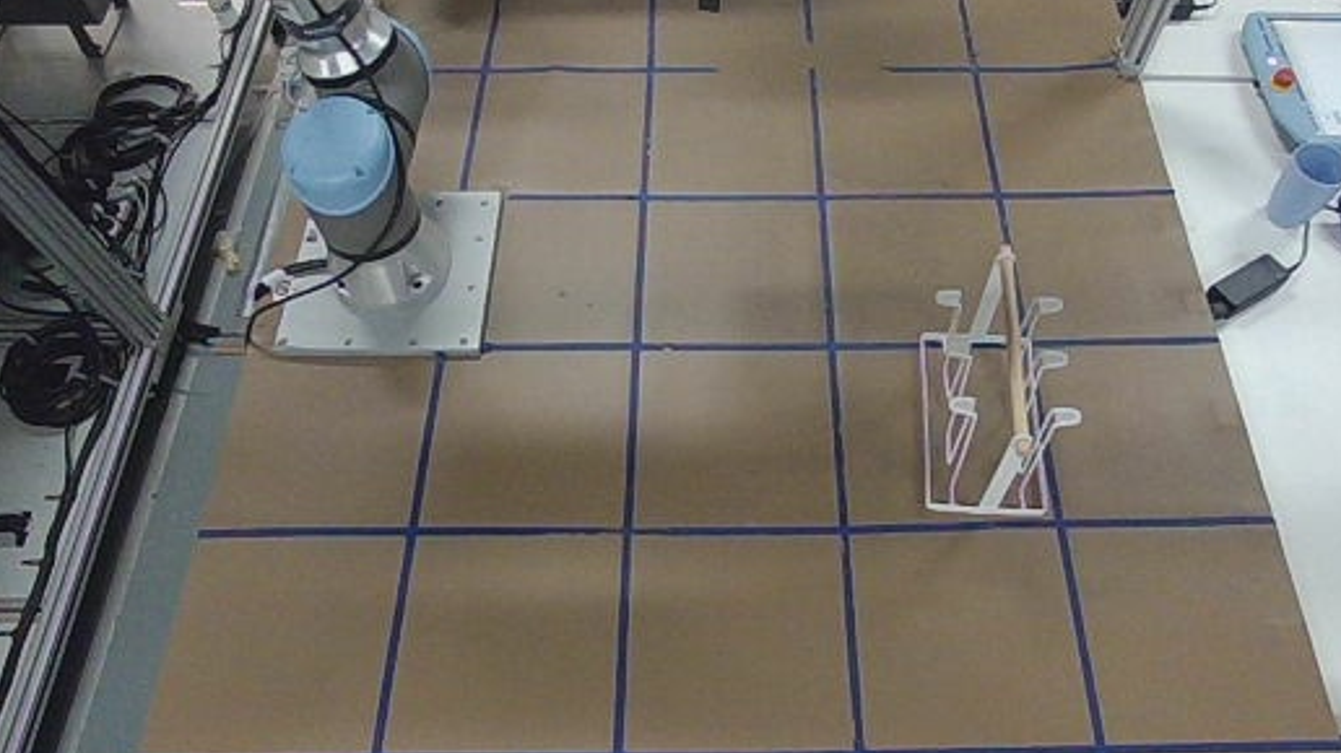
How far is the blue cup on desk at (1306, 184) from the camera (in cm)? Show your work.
True size: about 13.0 cm
Opposite edges: (1274, 221), (1338, 147)
Size in the image = sqrt((1338 - 1274)^2 + (221 - 147)^2) = 98 px
Focal length: about 960 px
Distance = focal length * true size / size in the image = 960 * 13.0 / 98 = 127.3 cm
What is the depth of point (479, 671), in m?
0.989
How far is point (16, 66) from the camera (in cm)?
236.0
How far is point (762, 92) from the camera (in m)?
1.400
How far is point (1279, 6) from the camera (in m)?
1.565
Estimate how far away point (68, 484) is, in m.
1.793
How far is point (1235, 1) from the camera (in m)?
1.598
